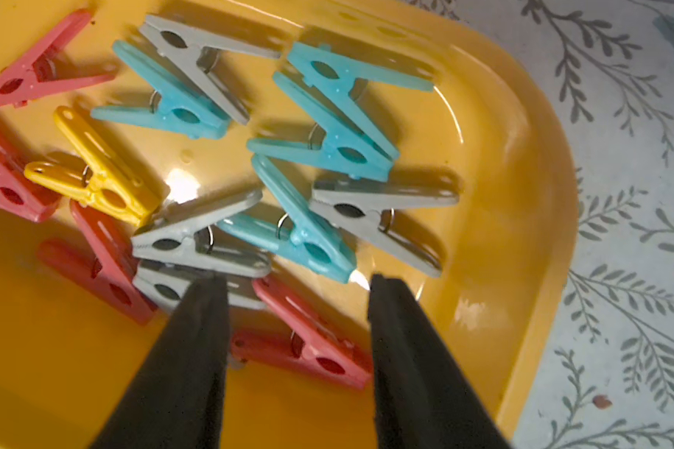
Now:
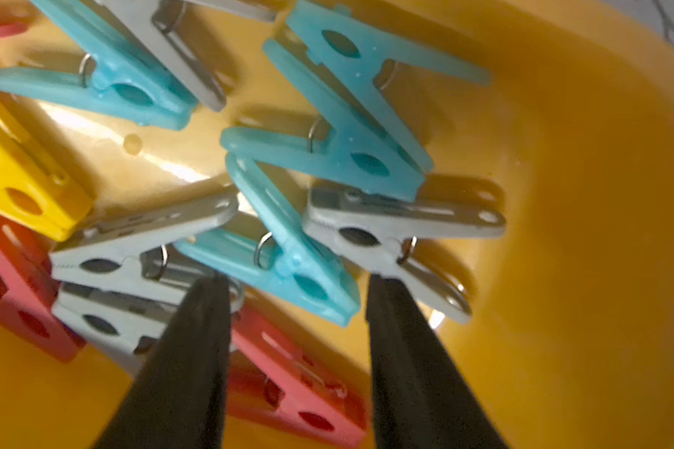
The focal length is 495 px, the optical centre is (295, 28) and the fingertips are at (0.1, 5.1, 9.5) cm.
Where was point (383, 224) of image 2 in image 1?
[365, 199]
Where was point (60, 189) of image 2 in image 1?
[137, 190]
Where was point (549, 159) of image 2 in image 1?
[482, 143]
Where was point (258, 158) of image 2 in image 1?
[273, 156]
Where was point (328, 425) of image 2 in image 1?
[340, 368]
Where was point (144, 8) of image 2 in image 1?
[192, 56]
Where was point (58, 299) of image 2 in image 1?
[137, 272]
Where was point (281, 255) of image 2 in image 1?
[294, 228]
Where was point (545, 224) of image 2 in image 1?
[488, 194]
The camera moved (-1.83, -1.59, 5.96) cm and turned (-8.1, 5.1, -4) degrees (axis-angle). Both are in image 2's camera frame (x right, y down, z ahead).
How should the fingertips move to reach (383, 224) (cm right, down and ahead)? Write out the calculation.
In image 1: (365, 199)
Lens distortion: small
With the camera's turn undone = (365, 199) rotated by (8.1, -5.1, 4) degrees = (310, 126)
Shift in y = 126 - 224 = -98 px
Pixels from centre = 126 - 28 = 98 px
Depth = (focal length · move down - pixels from centre · move ahead) / shift = (495 · (-1.59) - 98 · 5.96) / (-98) = (-787.05 - 584.08) / (-98) = -1371.13 / (-98) = 14.0 cm
Right of the camera ≈ 2.5 cm
Down from the camera ≈ 5.2 cm
From the fingertips = (right, down, depth) - fingertips = (2.5, 5.2, 14.0) - (0.1, 5.1, 9.5) = (2.4, 0.1, 4.5) cm
Between the fingers? no
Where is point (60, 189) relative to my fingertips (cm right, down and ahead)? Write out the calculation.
In image 1: (137, 190)
Lens distortion: small
With the camera's turn undone = (137, 190) rotated by (8.1, -5.1, 4) degrees = (85, 107)
Shift in y = 107 - 189 = -82 px
Pixels from centre = 107 - 28 = 79 px
Depth = (focal length · move down - pixels from centre · move ahead) / shift = (495 · (-1.59) - 79 · 5.96) / (-82) = (-787.05 - 470.84) / (-82) = -1257.89 / (-82) = 15.3 cm
Right of the camera ≈ -7.3 cm
Down from the camera ≈ 4.7 cm
From the fingertips = (right, down, depth) - fingertips = (-7.3, 4.7, 15.3) - (0.1, 5.1, 9.5) = (-7.4, -0.4, 5.8) cm
Between the fingers? no
